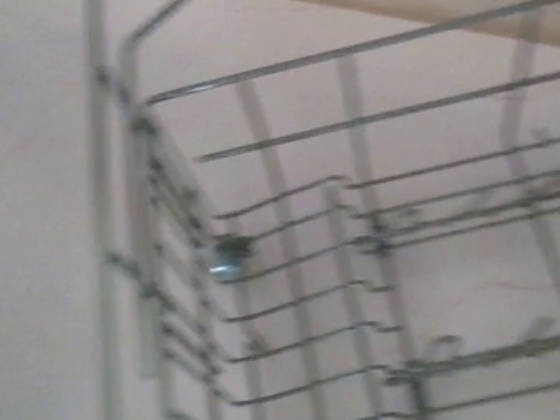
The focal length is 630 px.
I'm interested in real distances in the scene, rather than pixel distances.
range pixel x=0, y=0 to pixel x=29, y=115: 18.1 centimetres.
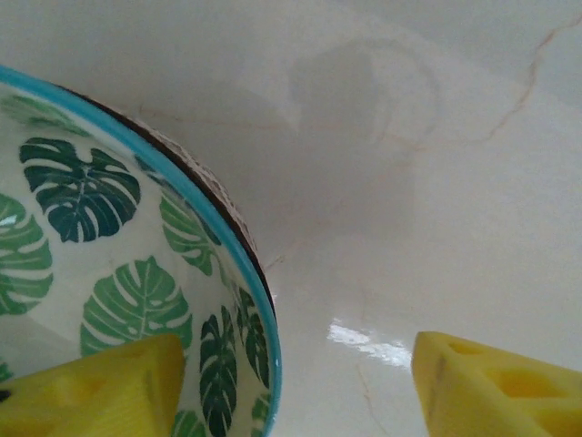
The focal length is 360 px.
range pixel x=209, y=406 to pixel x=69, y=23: 13.4 centimetres.
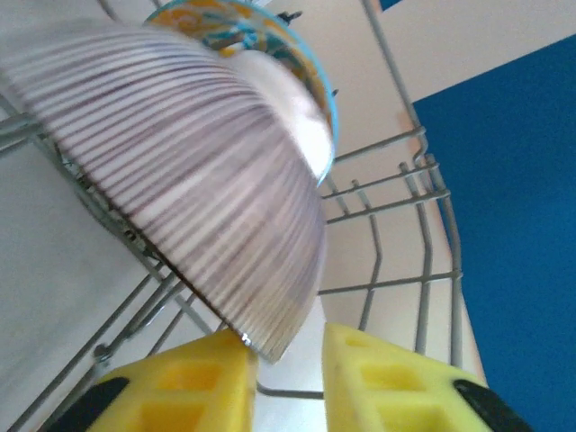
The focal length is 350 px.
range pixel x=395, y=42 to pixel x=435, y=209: 18.7 centimetres.
